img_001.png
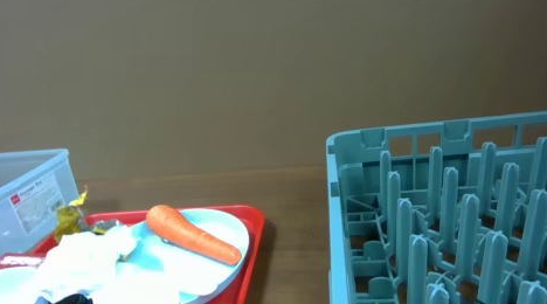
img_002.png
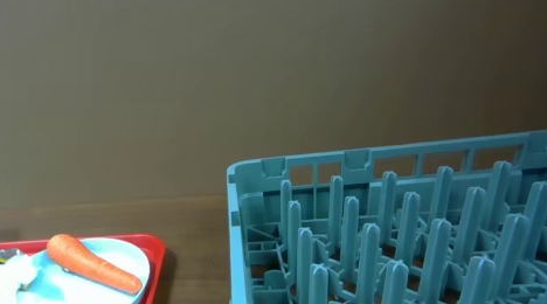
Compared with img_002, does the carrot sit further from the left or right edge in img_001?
left

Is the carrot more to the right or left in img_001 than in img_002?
right

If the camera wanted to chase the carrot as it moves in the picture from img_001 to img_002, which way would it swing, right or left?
left

